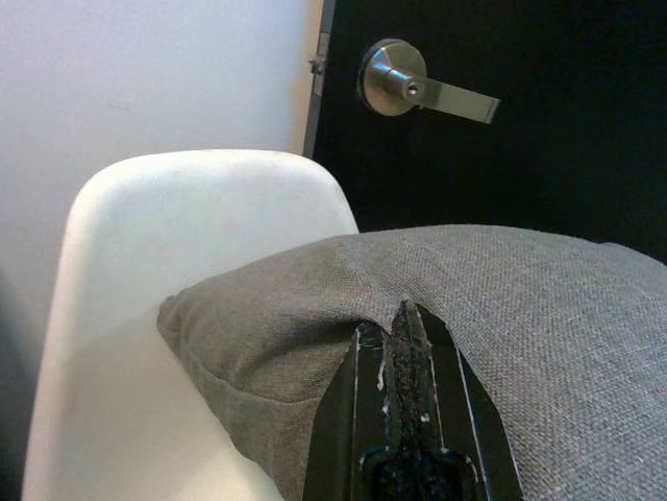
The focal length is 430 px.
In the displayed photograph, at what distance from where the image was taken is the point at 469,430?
70 mm

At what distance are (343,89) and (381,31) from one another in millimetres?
58

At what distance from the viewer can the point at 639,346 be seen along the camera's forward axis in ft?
0.355

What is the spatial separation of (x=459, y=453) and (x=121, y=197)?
31.3 centimetres

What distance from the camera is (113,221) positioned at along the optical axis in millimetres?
307

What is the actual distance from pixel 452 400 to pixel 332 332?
52 mm

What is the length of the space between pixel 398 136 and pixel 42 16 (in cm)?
32.7

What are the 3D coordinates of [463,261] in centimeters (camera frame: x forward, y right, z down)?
(13.5, 4.0, 0.4)

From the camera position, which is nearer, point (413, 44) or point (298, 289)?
point (298, 289)

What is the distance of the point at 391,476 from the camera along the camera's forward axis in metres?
0.067

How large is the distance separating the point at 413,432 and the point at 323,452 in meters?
0.016

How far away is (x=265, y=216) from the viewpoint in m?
0.370

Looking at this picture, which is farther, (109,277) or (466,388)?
(109,277)

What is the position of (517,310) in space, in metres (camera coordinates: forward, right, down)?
(0.113, 0.048, 0.016)

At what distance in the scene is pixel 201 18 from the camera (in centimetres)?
39.0

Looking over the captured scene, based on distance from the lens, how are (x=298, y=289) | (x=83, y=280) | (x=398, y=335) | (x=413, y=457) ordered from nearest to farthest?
(x=413, y=457) → (x=398, y=335) → (x=298, y=289) → (x=83, y=280)

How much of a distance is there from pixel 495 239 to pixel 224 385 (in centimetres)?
12.1

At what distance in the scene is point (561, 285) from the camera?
0.125 metres

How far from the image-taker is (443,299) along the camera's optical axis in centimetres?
11.8

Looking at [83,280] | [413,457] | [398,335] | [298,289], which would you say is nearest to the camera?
[413,457]

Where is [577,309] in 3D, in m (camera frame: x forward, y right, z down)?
(0.116, 0.066, 0.016)

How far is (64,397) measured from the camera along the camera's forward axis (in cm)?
29.4

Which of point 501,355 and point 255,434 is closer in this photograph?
point 501,355
